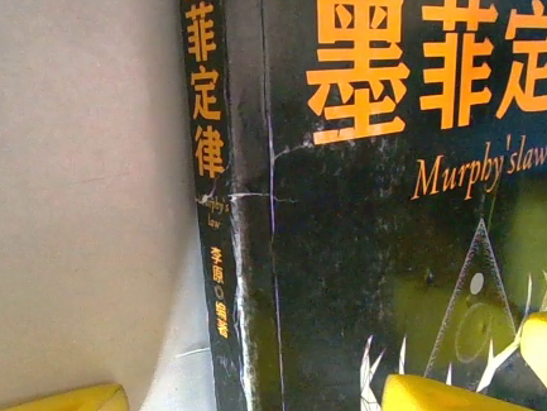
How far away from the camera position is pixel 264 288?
8.9 cm

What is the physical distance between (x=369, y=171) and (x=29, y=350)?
0.227 feet

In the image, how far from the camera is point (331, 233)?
0.316 ft

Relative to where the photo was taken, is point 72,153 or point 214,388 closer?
point 72,153

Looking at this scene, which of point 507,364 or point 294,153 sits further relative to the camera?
point 507,364

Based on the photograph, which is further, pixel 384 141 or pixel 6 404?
pixel 384 141

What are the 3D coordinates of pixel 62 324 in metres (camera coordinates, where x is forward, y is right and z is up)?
(0.079, -0.035, -0.020)

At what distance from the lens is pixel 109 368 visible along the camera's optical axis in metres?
0.086

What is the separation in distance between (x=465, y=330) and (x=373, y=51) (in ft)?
0.263

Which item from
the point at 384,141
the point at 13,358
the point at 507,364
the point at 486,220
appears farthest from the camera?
the point at 507,364

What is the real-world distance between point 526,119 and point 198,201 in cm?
9.3

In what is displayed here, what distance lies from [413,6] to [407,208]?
0.133ft

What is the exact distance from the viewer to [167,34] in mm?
83

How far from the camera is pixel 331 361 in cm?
10.2

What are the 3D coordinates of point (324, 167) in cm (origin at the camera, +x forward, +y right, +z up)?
(9.2, 0.9, 0.7)

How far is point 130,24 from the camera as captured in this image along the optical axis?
7.8 centimetres

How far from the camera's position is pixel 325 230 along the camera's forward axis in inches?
3.75

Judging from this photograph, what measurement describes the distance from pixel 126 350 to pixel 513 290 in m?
0.112

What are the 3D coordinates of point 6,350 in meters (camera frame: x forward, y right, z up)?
(0.075, -0.042, -0.023)

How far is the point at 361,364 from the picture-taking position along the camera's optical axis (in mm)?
109

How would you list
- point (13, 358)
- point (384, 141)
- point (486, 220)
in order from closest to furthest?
point (13, 358) < point (384, 141) < point (486, 220)

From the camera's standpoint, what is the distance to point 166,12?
0.082 meters

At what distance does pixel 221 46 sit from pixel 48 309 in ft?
0.164
